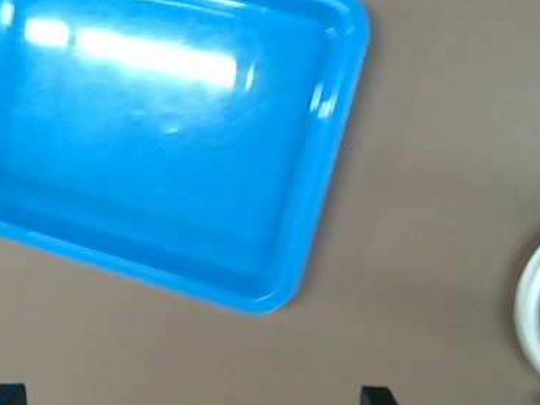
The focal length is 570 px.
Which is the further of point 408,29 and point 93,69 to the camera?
point 93,69

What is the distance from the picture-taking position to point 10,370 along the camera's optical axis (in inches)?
20.75

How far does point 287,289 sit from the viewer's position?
0.456m

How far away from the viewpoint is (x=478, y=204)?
46.0 centimetres

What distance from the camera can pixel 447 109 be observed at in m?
0.451

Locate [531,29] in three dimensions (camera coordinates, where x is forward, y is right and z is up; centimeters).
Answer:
(43.6, 19.6, 12.9)

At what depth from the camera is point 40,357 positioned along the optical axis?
0.521 meters

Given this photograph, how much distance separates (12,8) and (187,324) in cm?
31.6

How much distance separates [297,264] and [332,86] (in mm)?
142

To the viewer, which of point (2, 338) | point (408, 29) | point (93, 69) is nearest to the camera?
point (408, 29)

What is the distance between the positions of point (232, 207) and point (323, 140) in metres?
0.099

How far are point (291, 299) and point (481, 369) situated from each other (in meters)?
0.166

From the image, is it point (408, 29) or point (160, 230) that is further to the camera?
point (160, 230)

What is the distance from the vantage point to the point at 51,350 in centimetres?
51.9

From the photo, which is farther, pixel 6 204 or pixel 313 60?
pixel 6 204

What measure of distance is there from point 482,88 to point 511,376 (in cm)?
23.7

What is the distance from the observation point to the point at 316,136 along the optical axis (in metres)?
0.450

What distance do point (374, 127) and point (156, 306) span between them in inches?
9.62

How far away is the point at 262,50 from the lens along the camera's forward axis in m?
0.457

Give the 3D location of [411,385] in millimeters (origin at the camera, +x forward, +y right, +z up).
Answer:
(489, 119, -156)

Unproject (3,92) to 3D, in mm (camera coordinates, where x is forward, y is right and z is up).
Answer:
(484, -237, 98)

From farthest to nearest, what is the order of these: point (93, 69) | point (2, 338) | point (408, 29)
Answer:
point (2, 338), point (93, 69), point (408, 29)

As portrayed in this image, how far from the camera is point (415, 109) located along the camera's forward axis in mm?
453
